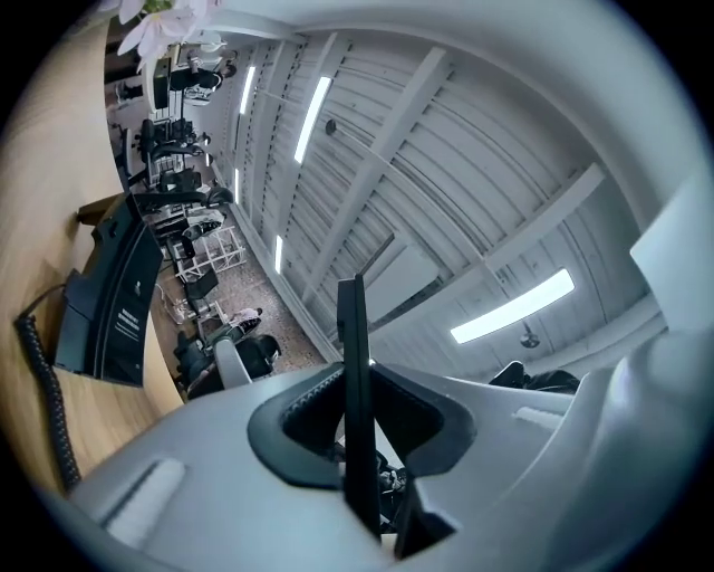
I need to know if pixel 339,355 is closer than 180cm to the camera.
no
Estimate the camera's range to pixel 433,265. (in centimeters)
Roughly 184.9cm from the viewpoint.
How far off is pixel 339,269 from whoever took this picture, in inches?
Depth: 127.2in.
